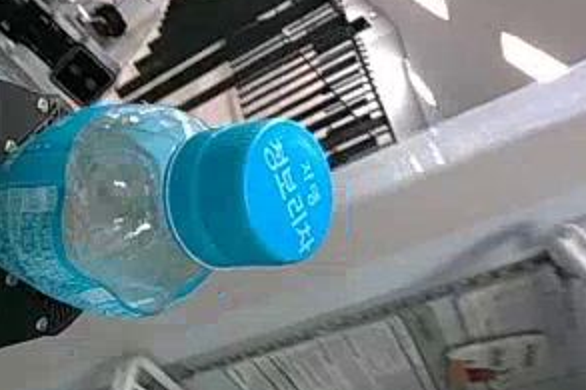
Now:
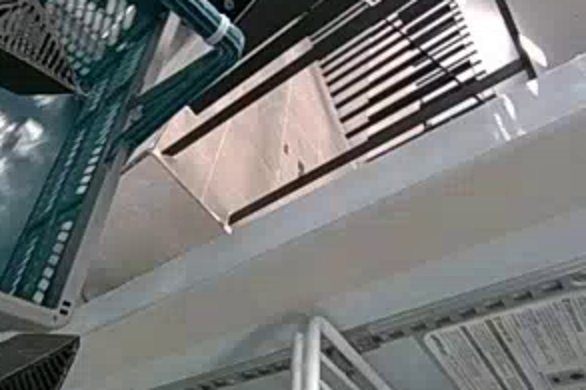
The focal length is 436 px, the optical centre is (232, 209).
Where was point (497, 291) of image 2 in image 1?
[270, 338]
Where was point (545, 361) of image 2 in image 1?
[315, 385]
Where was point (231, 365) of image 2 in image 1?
out of view
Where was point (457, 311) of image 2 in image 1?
[244, 351]
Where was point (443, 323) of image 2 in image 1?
[236, 359]
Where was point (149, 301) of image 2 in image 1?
hidden
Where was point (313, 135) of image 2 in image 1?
hidden
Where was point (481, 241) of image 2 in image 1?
[252, 302]
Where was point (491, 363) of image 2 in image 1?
[278, 388]
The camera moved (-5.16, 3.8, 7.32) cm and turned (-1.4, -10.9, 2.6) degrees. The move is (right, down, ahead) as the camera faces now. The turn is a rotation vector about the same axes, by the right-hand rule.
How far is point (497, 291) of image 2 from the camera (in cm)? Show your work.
Match in image 1: (270, 338)
Lens distortion: small
Corrected for the turn = (270, 338) rotated by (1.4, 10.9, -2.6) degrees = (361, 327)
Disparity in x = 361 - 497 = -136 px
Pixels from centre = 361 - 232 = 129 px
Depth = (focal length * move right - pixels from centre * move ahead) / disparity = (436 * (-5.16) - 129 * 7.32) / (-136) = (-2249.76 - 944.28) / (-136) = -3194.04 / (-136) = 23.5 cm
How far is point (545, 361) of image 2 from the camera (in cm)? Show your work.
Match in image 1: (315, 385)
Lens distortion: small
Corrected for the turn = (315, 385) rotated by (1.4, 10.9, -2.6) degrees = (412, 377)
Disparity in x = 412 - 545 = -133 px
Pixels from centre = 412 - 232 = 180 px
Depth = (focal length * move right - pixels from centre * move ahead) / disparity = (436 * (-5.16) - 180 * 7.32) / (-133) = (-2249.76 - 1317.6) / (-133) = -3567.36 / (-133) = 26.8 cm
